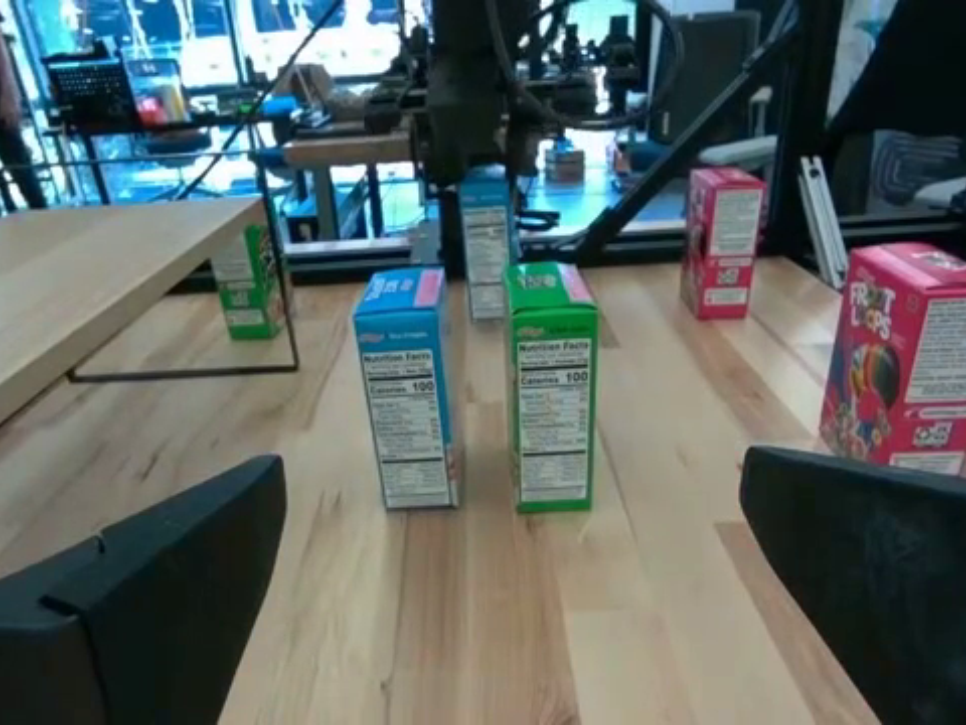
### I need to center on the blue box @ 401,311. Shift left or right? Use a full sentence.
The lateral correction needed for the blue box @ 401,311 is to the left.

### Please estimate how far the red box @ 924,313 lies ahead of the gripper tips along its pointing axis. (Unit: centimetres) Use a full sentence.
The along-axis distance from the fingertips to the red box @ 924,313 works out to 21.4 centimetres.

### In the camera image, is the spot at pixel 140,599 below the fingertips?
Yes.

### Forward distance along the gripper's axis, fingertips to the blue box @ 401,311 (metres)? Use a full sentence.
The forward distance from the fingertips along the tool axis to the blue box @ 401,311 is 0.230 metres.

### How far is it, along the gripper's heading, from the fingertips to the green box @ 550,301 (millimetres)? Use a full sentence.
Depth-wise, along the approach, the green box @ 550,301 lies in front of the fingers by 229 millimetres.

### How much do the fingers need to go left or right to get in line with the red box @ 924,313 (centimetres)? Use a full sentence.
Lining my fingers up with the red box @ 924,313 takes a sideways move of 22.4 centimetres to the right.

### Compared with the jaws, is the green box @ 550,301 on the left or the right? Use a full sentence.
For alignment with the green box @ 550,301, the direction of travel is right.

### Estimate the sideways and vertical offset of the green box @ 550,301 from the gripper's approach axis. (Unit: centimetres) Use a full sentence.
The alignment correction needed for the green box @ 550,301 in the gripper's own frame is 4.0 centimetres to the right and 2.5 centimetres down.

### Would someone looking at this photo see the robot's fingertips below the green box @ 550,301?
Yes.

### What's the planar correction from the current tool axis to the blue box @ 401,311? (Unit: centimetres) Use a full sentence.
In the gripper's frame, pointing the fingers straight at the blue box @ 401,311 calls for a shift of 3.6 centimetres to the left and 3.1 centimetres down.

